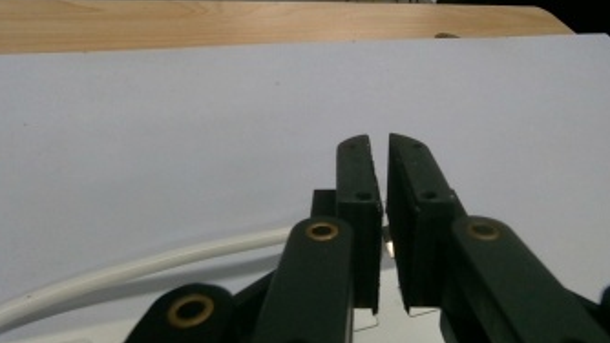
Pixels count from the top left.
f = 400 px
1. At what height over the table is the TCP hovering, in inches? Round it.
4 inches
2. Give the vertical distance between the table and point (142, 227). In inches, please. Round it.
0 inches
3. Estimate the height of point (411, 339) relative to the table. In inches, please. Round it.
1 inch
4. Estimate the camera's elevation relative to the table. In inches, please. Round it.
7 inches
